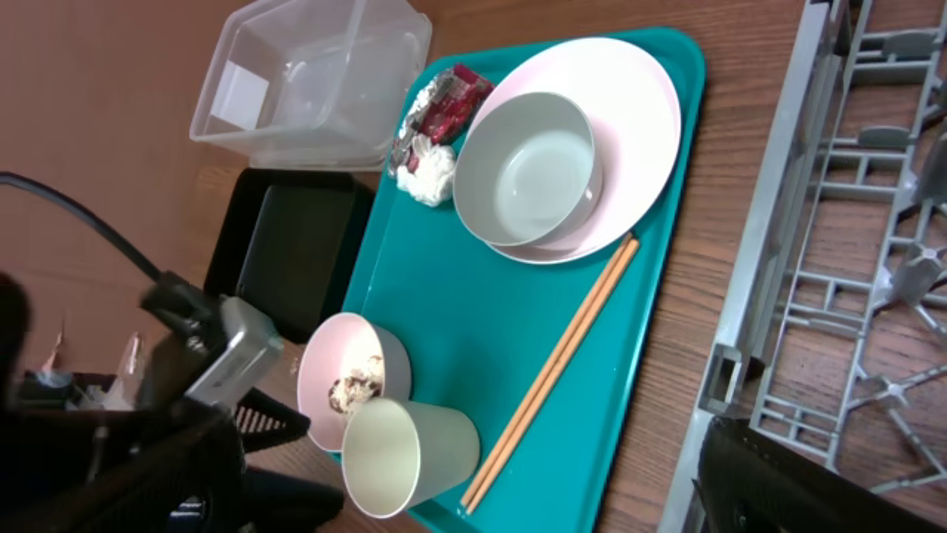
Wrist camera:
how far the pale pink round plate at <600, 71> from gripper fingers
(A) 35 centimeters (B) 23 centimeters (C) 15 centimeters (D) 10 centimeters
Answer: (A)
how far the bowl at <527, 178> from gripper fingers
(A) 33 centimeters (B) 18 centimeters (C) 62 centimeters (D) 116 centimeters
Answer: (A)
how far the teal plastic tray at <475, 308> from gripper fingers
(A) 32 centimeters (B) 48 centimeters
Answer: (A)
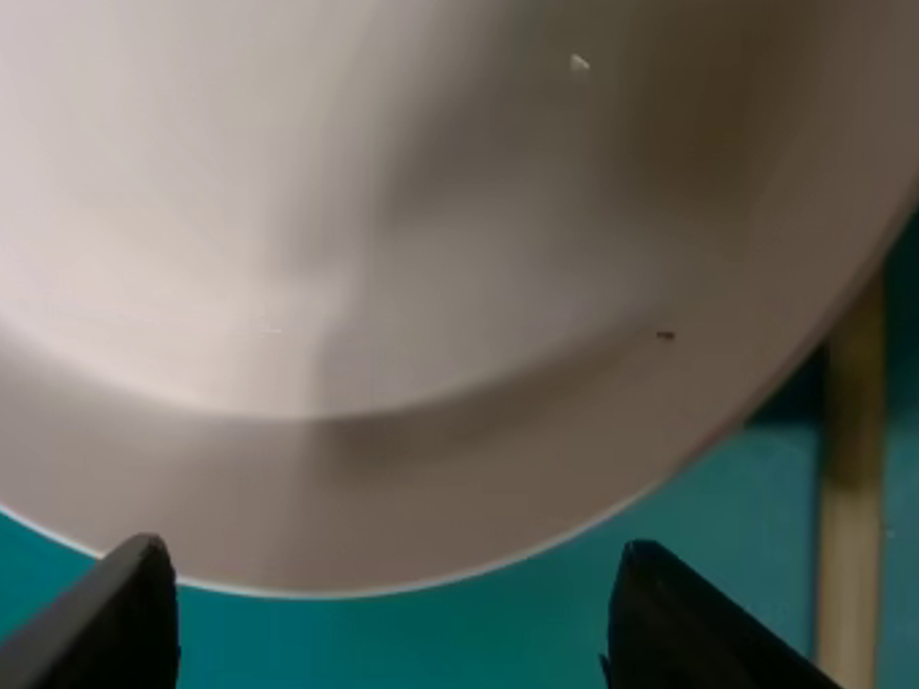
how far the pale pink round plate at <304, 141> from gripper fingers
(A) 6 centimeters (B) 14 centimeters (C) 21 centimeters (D) 9 centimeters
Answer: (A)
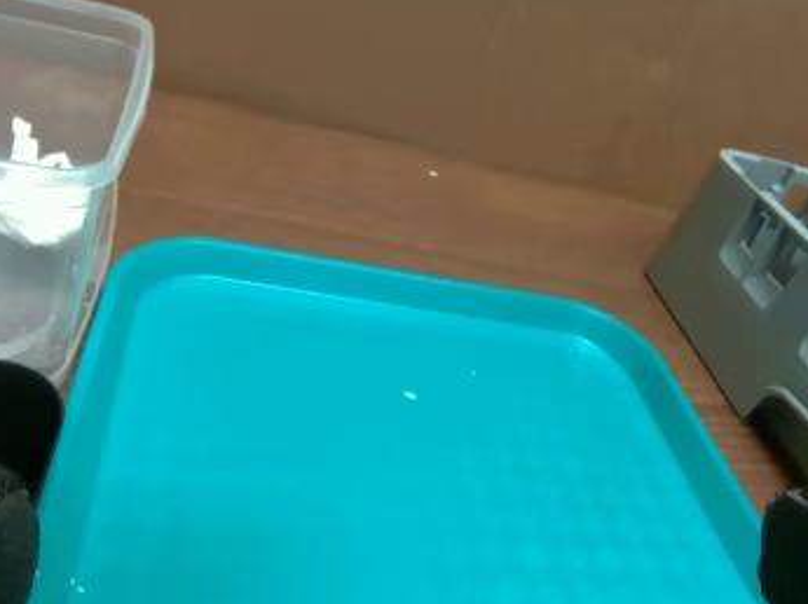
how far the teal tray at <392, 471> from gripper fingers
(A) 5 centimeters (B) 24 centimeters (C) 52 centimeters (D) 11 centimeters
Answer: (B)
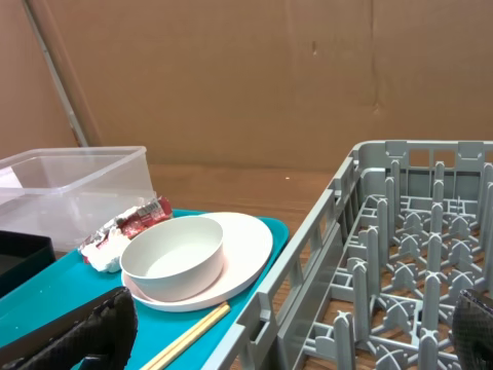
how far the pale pink round plate at <247, 232> from gripper fingers
(A) 37 centimeters (B) 88 centimeters (C) 57 centimeters
Answer: (A)
